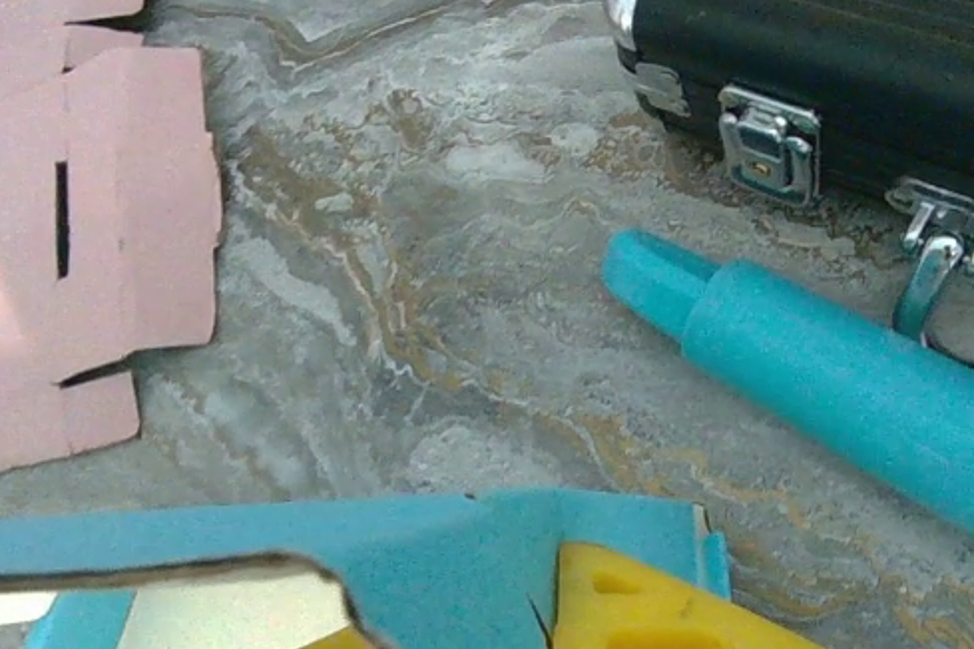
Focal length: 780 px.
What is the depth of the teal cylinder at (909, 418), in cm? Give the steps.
Physical size ≈ 3.2 cm
Endpoints: (875, 476), (947, 357)
Apparent size = √((947 - 875)² + (476 - 357)²) = 139 px
Distance from the camera = focal length × physical size / apparent size = 780 × 3.2 / 139 = 18.0 cm
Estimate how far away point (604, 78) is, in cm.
27.0
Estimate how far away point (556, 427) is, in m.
0.231
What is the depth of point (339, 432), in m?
0.255
